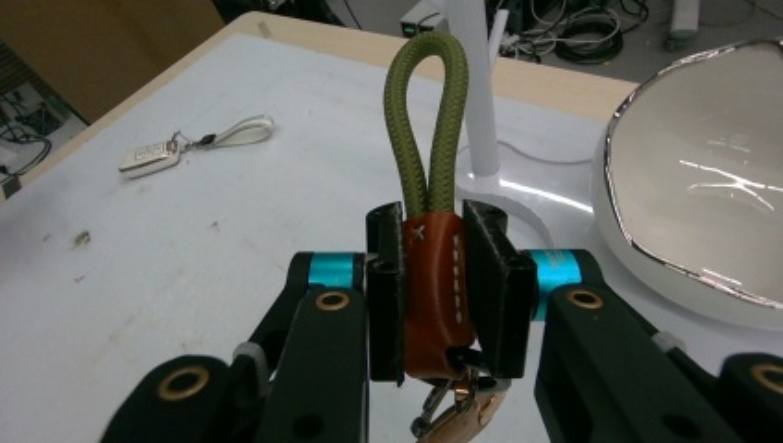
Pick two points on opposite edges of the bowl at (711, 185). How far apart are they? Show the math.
Actual size ≈ 12.2 cm
Edge pixels: (686, 56), (686, 309)
Size in the image = 309 - 56 = 253 px
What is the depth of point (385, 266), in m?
0.079
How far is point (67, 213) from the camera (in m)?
0.437
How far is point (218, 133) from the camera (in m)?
0.454
